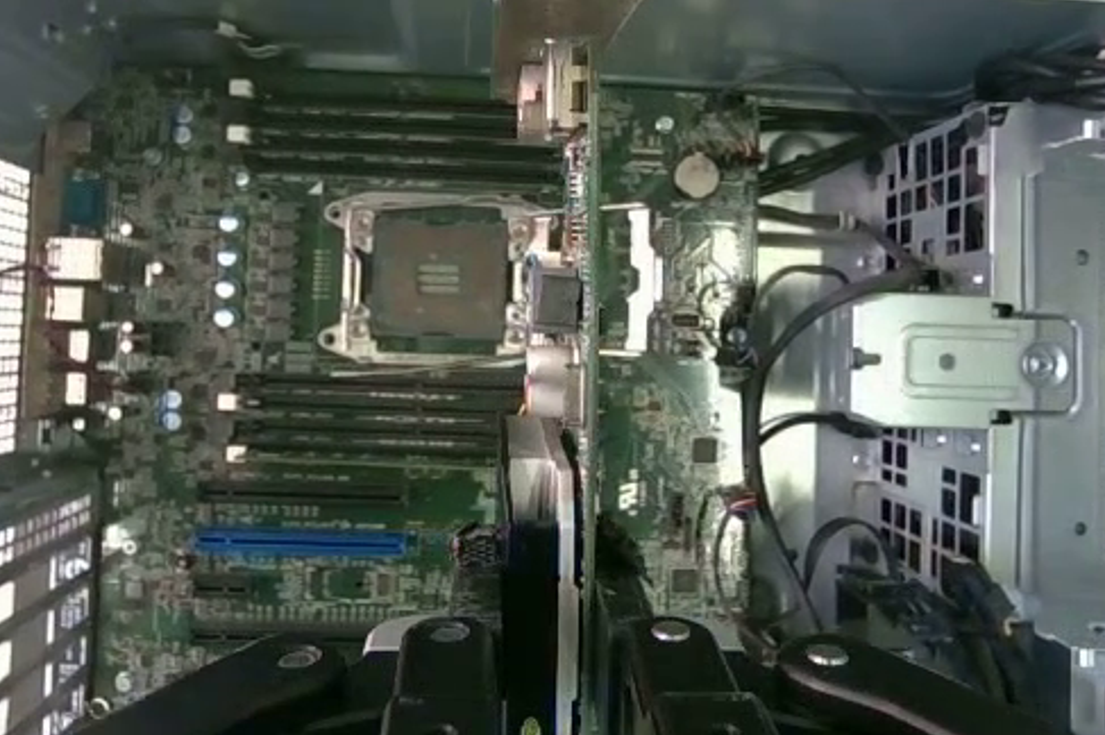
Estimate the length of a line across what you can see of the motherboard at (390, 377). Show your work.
Physical size ≈ 28.2 cm
Opposite edges: (64, 388), (717, 367)
Size in pixels = √((717 − 64)² + (388 − 367)²) = 653 px
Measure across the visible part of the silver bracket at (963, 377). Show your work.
Physical size ≈ 4.7 cm
Opposite edges: (963, 298), (963, 427)
Size in pixels = 427 − 298 = 129 px
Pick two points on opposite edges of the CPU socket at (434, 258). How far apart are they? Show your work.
Physical size ≈ 7.5 cm
Opposite edges: (429, 363), (438, 193)
Size in pixels = √((438 − 429)² + (363 − 193)²) = 170 px
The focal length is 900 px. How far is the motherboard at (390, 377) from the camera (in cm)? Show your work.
Distance = focal length × physical size / size in pixels = 900 × 28.2 / 653 = 38.9 cm
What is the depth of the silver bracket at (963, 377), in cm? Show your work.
Distance = focal length × physical size / size in pixels = 900 × 4.7 / 129 = 32.8 cm
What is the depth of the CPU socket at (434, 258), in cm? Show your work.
Distance = focal length × physical size / size in pixels = 900 × 7.5 / 170 = 39.7 cm
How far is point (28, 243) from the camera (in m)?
0.354
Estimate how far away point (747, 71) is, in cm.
37.7
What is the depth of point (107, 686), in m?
0.383
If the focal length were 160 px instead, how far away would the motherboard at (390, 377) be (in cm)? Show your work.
Distance = focal length × physical size / size in pixels = 160 × 28.2 / 653 = 6.9 cm
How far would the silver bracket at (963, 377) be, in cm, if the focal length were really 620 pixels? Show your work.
Distance = focal length × physical size / size in pixels = 620 × 4.7 / 129 = 22.6 cm
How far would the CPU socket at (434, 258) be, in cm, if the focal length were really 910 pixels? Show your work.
Distance = focal length × physical size / size in pixels = 910 × 7.5 / 170 = 40.1 cm
